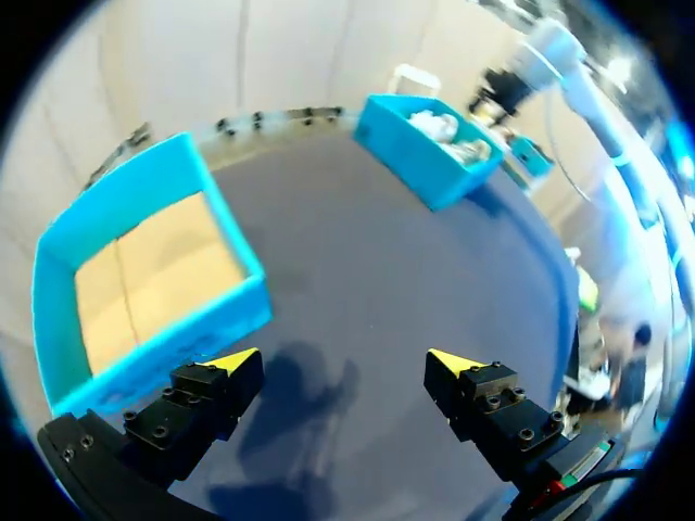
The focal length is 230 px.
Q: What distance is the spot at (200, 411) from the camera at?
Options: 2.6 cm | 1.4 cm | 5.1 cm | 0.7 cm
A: 5.1 cm
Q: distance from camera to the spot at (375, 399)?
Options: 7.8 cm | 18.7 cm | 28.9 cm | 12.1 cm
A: 28.9 cm
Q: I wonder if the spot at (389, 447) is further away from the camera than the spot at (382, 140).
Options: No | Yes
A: No
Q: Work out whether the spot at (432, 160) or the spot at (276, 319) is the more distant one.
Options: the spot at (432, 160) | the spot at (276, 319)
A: the spot at (432, 160)
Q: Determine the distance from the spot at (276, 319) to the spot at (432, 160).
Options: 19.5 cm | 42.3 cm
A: 42.3 cm
